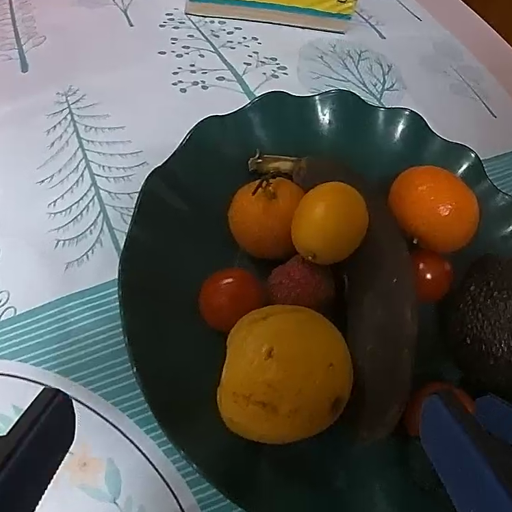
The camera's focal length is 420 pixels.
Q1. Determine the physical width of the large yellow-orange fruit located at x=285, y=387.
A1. 4.6 centimeters

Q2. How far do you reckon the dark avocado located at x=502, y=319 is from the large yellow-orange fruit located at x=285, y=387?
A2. 10.6 centimeters

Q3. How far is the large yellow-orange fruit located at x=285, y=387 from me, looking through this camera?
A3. 13.7 centimeters

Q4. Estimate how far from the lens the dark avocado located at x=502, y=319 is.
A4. 16.1 centimeters

